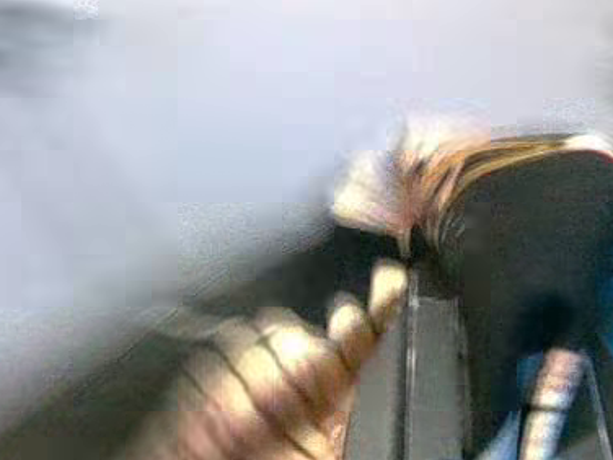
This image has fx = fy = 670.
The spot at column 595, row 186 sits 0.082 metres from the camera.
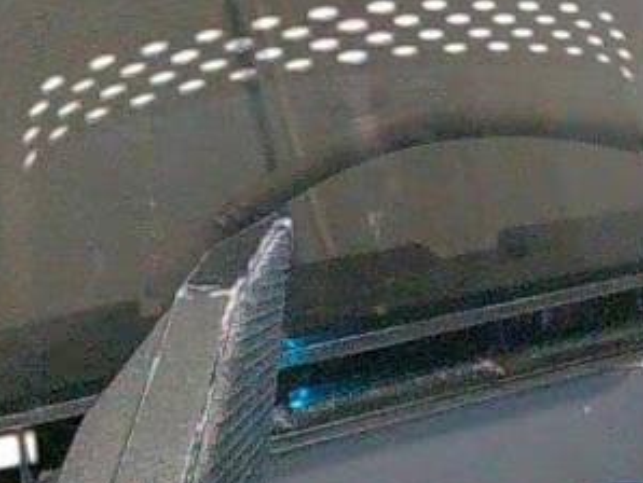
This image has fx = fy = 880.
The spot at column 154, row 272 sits 0.366 metres from the camera.
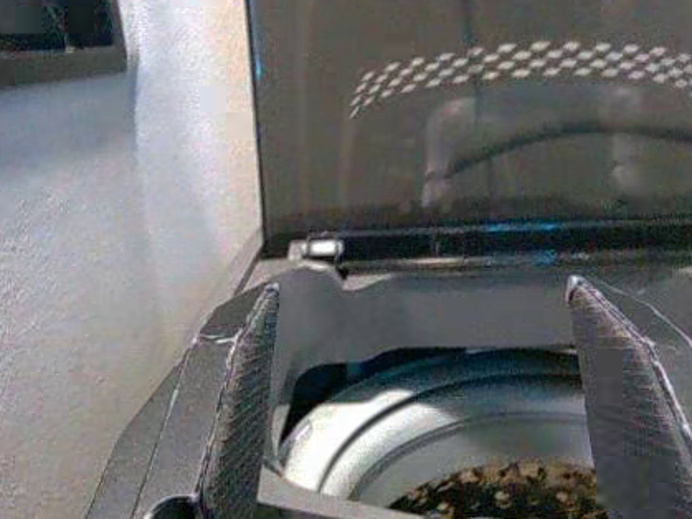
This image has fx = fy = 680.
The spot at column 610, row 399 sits 0.095 metres from the camera.
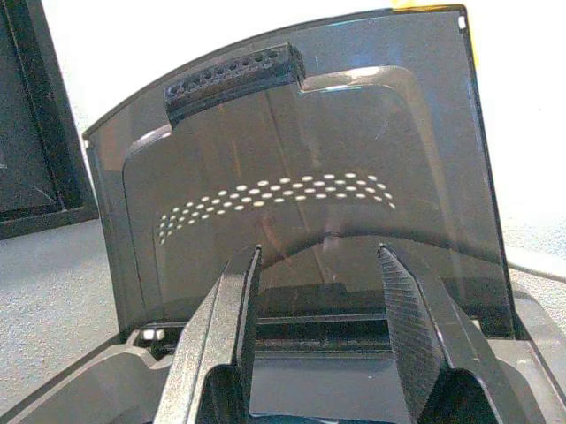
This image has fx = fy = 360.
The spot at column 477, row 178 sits 0.284 metres from the camera.
